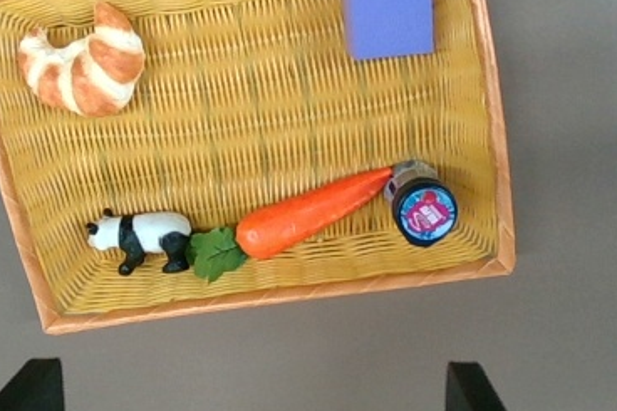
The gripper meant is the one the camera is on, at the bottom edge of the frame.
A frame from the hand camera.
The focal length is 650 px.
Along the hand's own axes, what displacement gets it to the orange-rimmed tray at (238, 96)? Left 0.039 m, up 0.077 m, forward 0.404 m.
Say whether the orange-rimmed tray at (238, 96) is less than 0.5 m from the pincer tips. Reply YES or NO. YES.
